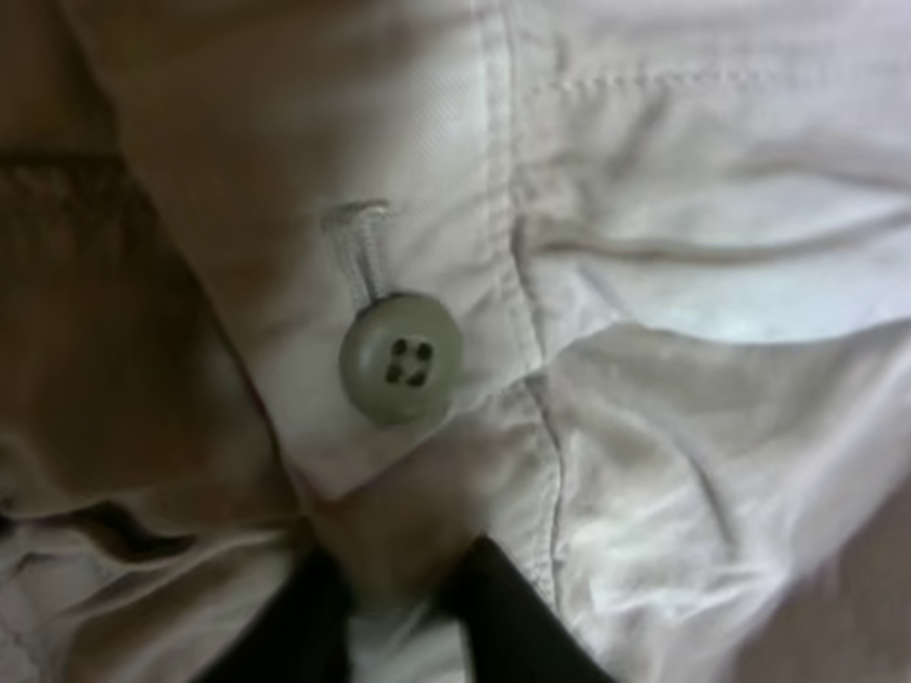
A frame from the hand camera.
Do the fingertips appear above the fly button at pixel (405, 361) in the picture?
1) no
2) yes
1)
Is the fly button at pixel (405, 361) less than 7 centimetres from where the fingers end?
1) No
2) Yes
2)
